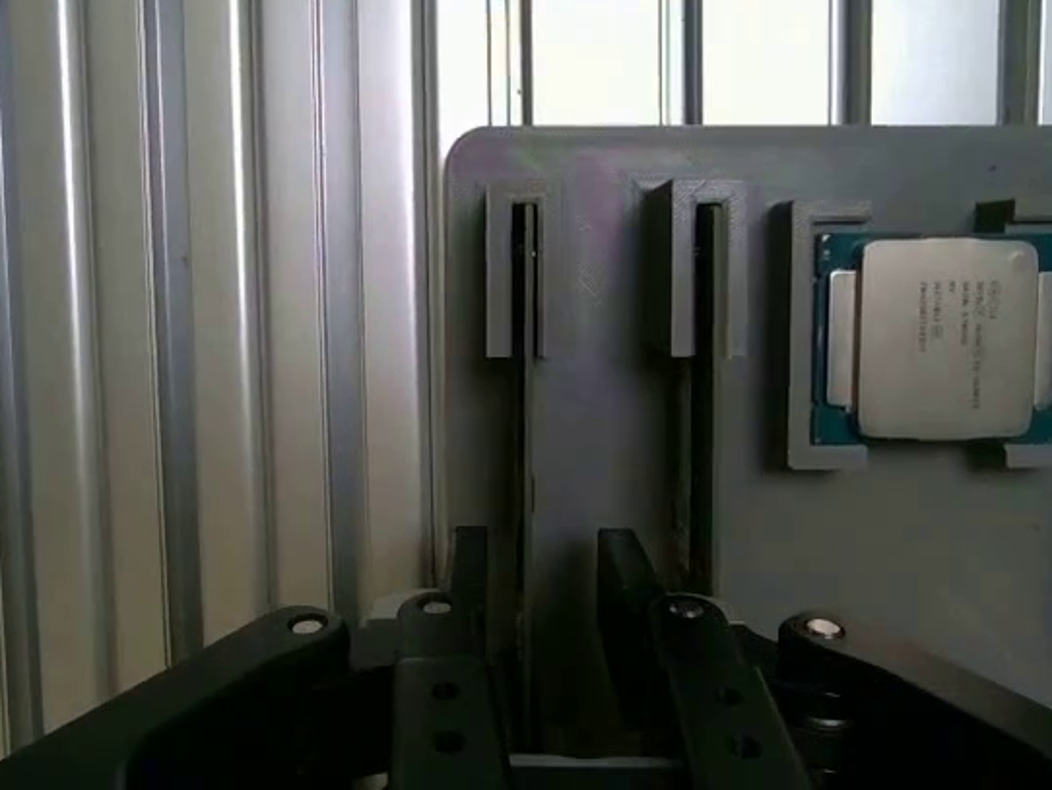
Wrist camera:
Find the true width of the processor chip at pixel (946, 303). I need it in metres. 0.038 metres or so.
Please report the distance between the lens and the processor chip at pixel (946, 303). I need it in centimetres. Estimated at 16.0 centimetres.
